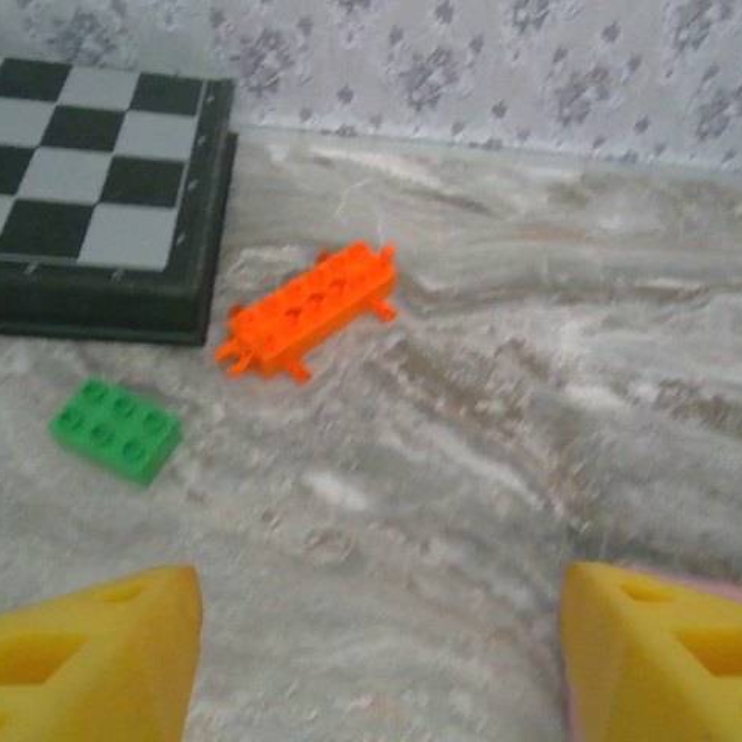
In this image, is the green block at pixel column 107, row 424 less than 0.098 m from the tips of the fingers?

No.

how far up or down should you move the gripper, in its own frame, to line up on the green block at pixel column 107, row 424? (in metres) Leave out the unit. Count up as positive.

-0.065

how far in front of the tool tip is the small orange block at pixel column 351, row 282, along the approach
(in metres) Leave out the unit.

0.252

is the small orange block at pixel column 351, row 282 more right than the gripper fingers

No.

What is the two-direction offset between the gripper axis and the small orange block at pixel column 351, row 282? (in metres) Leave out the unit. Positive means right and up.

[-0.015, -0.027]

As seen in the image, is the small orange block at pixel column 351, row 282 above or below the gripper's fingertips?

Above.

